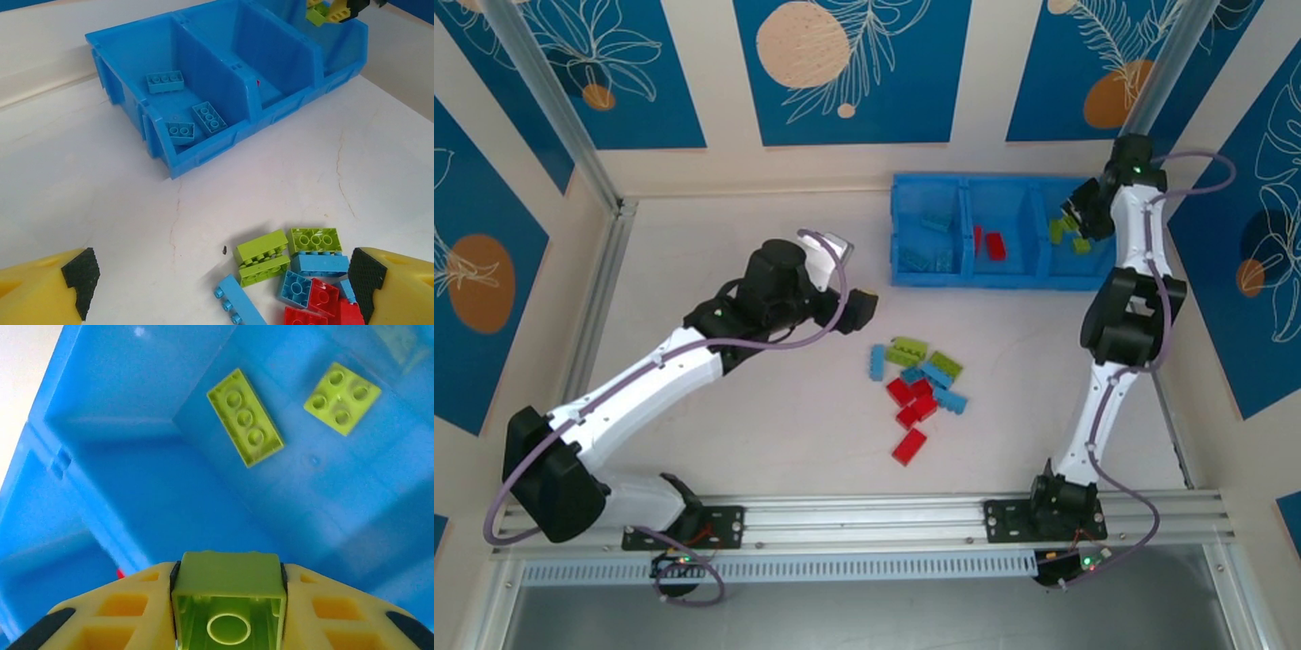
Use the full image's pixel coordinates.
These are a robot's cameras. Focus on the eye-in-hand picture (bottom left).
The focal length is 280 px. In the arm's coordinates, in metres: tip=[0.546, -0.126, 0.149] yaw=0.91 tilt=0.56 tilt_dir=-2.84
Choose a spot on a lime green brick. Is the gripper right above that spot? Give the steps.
Lime green brick: at (228, 614)
Going straight down, the gripper lands at: (229, 579)
Offset right in the image ≈ 0.006 m
Offset up in the image ≈ -0.003 m
Image right, in the arm's axes = (cos(yaw), sin(yaw)) = (cos(0.91), sin(0.91)) = (0.614, 0.790)
Image up, in the arm's axes = (-sin(yaw), cos(yaw)) = (-0.790, 0.614)
Move = offset right * image right + offset up * image up = 0.006 * (0.614, 0.790) + (-0.003) * (-0.790, 0.614) = (0.006, 0.003) m
Goal = tip + move = (0.546, -0.126) + (0.006, 0.003) = (0.552, -0.123) m
Length of the move = sqrt(0.006^2 + 0.003^2) = 0.007 m
Lined up (within 0.02 m)? 0.007 < 0.02, so yes
